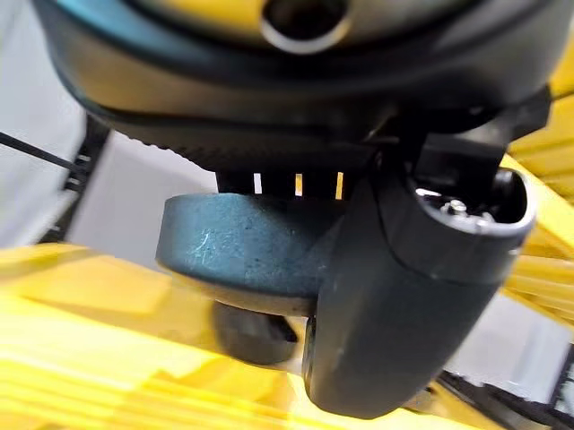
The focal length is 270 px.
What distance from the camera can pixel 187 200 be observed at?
9.3 centimetres

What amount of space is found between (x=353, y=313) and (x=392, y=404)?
3.4 centimetres

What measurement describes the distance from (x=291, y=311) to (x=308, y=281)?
0.015 metres

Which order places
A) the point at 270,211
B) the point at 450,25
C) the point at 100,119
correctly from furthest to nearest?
the point at 270,211
the point at 100,119
the point at 450,25

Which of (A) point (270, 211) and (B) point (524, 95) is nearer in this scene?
(B) point (524, 95)

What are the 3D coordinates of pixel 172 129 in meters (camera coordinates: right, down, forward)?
(-0.030, -0.023, 0.064)

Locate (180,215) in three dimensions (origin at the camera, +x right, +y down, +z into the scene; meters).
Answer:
(-0.040, -0.004, 0.092)

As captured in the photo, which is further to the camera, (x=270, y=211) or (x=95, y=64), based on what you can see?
(x=270, y=211)

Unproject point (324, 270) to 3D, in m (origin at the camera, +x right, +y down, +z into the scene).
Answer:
(0.008, 0.013, 0.083)

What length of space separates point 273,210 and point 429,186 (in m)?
0.047

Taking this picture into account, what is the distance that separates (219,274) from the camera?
9.0 centimetres

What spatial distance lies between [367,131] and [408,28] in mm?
20

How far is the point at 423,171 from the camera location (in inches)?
2.46

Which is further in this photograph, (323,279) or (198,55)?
(323,279)

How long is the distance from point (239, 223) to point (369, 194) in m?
0.044

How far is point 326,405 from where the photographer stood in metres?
0.090

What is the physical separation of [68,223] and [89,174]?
11.7 cm

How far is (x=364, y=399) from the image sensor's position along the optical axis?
0.270ft

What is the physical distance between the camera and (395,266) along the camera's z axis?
0.062 metres

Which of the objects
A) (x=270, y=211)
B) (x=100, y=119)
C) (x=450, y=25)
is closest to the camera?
(x=450, y=25)

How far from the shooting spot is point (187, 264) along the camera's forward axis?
0.091m

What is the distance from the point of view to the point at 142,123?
63mm

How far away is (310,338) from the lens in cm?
9.3
